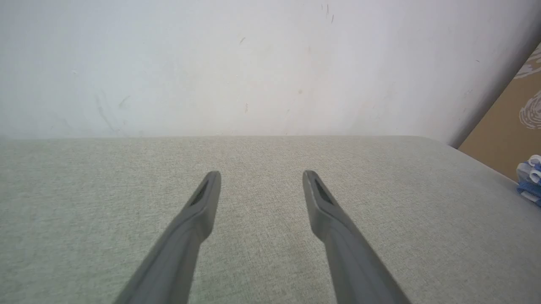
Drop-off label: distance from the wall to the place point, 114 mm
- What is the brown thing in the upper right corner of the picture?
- It looks like a cardboard box with pale swirly line markings on it.
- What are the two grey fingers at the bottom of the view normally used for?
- Gripping and picking things up
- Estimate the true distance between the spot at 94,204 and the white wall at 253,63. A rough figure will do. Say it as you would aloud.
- thirty-three centimetres
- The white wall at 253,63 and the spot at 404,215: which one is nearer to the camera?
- the spot at 404,215
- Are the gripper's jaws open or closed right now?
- The jaws are open, with a clear gap between them.
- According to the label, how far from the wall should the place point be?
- 114 mm
